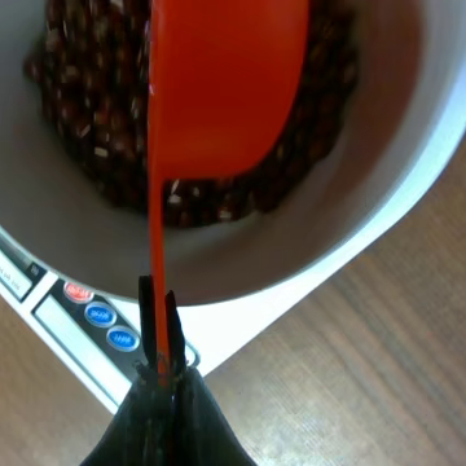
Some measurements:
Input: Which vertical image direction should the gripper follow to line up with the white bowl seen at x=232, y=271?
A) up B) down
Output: A
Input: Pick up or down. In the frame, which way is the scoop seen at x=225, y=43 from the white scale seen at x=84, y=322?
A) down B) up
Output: B
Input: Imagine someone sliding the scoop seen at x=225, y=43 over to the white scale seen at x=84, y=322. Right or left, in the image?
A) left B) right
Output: A
